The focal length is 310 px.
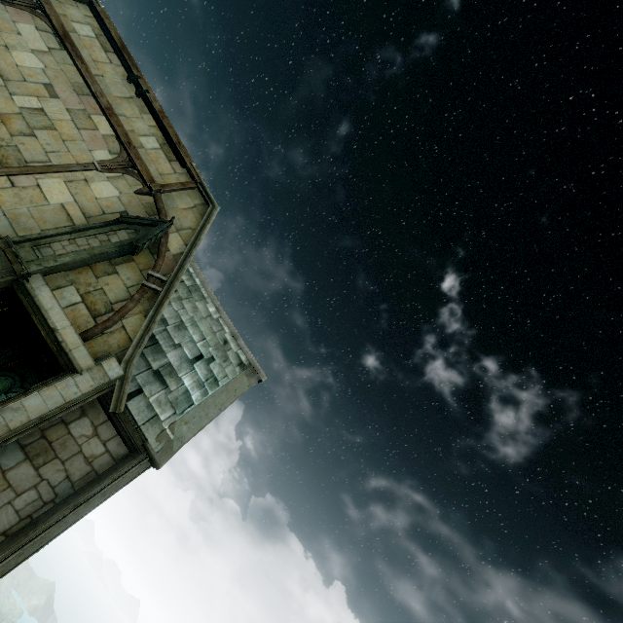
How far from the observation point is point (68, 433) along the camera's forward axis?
7465 mm

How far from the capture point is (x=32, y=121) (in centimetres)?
897

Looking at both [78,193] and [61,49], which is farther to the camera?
[61,49]

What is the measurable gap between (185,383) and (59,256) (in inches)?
191

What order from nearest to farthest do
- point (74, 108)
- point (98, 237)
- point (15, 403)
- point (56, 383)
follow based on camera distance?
point (15, 403) → point (56, 383) → point (98, 237) → point (74, 108)

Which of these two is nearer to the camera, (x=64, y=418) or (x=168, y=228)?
(x=64, y=418)

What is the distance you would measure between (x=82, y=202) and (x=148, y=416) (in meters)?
6.44

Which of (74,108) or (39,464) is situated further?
(74,108)

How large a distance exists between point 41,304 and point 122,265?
88.6 inches

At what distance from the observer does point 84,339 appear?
7910 mm

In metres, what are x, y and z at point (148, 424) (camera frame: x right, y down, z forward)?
(-4.38, 3.05, 8.38)

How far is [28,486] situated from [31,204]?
22.7 ft

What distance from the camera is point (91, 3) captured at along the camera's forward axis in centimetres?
1135

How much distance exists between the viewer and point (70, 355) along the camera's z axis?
7496mm

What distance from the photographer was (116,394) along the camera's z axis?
313 inches

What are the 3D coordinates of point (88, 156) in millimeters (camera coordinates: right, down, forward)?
(-6892, -4790, 9609)

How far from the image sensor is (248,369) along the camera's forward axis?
12.7m

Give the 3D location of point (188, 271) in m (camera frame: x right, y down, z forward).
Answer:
(-4.94, -1.62, 12.50)

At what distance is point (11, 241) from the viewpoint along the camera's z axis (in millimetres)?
7328

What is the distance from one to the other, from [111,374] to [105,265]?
3197 mm

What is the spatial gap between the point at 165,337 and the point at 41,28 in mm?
10681

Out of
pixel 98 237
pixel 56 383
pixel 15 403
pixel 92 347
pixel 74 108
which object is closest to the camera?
pixel 15 403

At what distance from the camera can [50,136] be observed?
912 centimetres
